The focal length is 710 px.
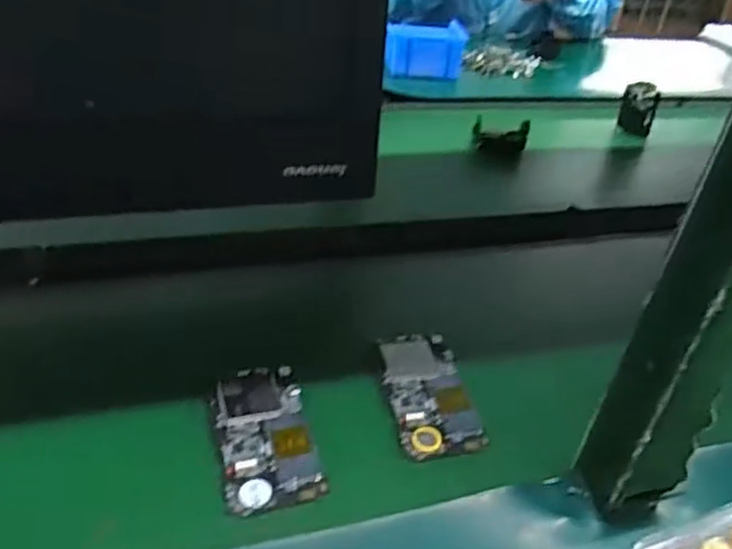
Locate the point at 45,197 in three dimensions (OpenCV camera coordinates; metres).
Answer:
(-0.250, -0.060, 0.567)

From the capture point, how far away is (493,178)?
3.069ft

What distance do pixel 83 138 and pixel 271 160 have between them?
151 mm

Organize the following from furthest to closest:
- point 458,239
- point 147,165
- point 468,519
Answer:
point 458,239, point 147,165, point 468,519

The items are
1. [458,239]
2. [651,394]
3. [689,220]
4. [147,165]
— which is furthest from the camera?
[458,239]

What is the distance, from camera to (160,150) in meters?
0.594

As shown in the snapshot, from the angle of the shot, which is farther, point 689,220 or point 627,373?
point 627,373

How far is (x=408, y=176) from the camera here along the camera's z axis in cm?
92.0

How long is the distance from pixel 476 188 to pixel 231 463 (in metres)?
0.570

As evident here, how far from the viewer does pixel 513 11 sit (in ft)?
4.477

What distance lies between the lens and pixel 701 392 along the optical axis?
1.262ft

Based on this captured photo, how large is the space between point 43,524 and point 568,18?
1.264m

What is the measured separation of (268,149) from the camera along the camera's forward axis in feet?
2.048

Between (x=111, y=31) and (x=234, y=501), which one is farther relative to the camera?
(x=111, y=31)

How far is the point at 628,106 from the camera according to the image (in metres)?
1.025

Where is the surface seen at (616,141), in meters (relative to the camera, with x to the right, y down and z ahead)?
(0.376, -0.199, 1.041)

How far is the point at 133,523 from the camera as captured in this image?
17.18 inches

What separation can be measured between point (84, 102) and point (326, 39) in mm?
197

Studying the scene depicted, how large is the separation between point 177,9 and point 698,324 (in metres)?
0.440

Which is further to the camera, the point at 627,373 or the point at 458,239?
the point at 458,239

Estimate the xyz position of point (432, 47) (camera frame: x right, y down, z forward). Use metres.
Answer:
(0.103, -0.351, 1.091)

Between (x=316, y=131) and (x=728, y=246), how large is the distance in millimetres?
385

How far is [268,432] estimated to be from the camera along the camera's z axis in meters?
0.501
